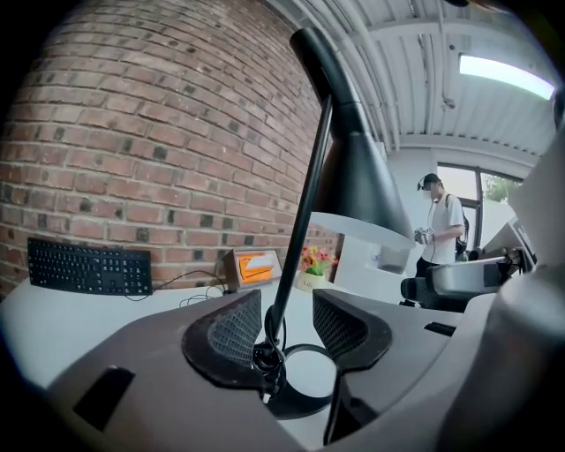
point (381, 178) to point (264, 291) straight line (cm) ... 48.4
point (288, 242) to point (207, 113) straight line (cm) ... 64.4
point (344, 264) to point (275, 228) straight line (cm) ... 81.5
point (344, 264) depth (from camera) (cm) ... 110.1
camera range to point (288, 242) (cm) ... 69.6
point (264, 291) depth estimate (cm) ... 45.7
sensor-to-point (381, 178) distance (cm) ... 10.2
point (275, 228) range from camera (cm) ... 61.7
